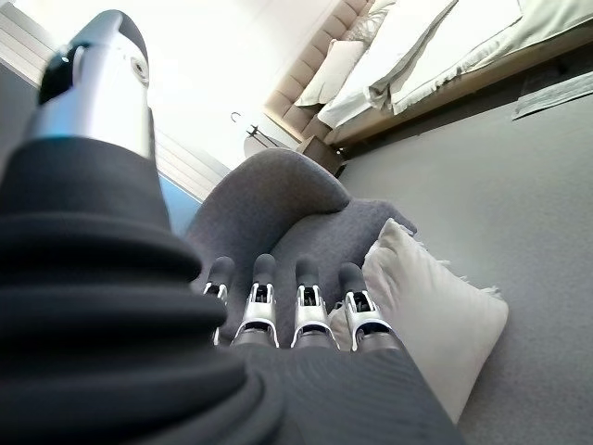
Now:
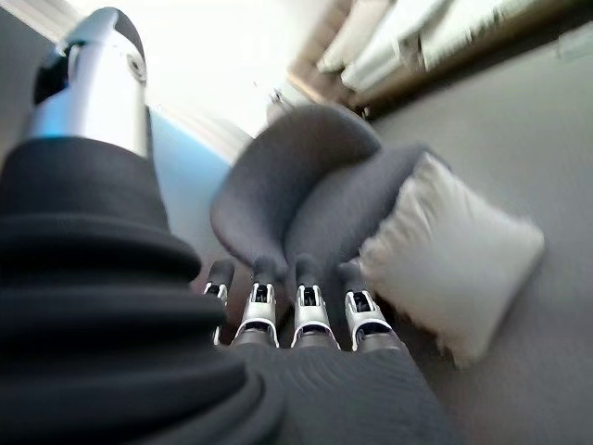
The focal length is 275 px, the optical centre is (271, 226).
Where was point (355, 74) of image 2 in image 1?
[331, 114]
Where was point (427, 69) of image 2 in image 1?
[396, 114]
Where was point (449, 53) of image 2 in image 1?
[417, 104]
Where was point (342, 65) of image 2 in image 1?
[319, 104]
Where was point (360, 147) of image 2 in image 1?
[329, 202]
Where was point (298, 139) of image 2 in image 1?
[271, 185]
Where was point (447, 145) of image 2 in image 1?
[415, 192]
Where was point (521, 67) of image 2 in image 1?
[483, 121]
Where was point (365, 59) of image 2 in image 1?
[340, 100]
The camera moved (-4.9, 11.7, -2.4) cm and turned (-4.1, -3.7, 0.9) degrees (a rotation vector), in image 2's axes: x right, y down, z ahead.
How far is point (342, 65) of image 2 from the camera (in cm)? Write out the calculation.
Same point in image 1: (319, 104)
Lens distortion: small
Without the rotation = (319, 104) rotated by (4.1, 3.7, -0.9) degrees = (337, 77)
Disparity in y = 77 − 65 = 12 px
Pixels from centre = 77 − 226 = -149 px
Depth = (focal length × move down − pixels from centre × move ahead) / disparity = (275 × 11.7 − (-149) × (-2.4)) / 12 = (3217.5 − 357.6) / 12 = 2859.9 / 12 = 238.3 cm
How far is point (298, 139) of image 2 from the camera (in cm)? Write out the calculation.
Same point in image 1: (271, 185)
Lens distortion: small
Without the rotation = (271, 185) rotated by (4.1, 3.7, -0.9) degrees = (288, 164)
Disparity in y = 164 − 139 = 25 px
Pixels from centre = 164 − 226 = -62 px
Depth = (focal length × move down − pixels from centre × move ahead) / disparity = (275 × 11.7 − (-62) × (-2.4)) / 25 = (3217.5 − 148.8) / 25 = 3068.7 / 25 = 122.7 cm
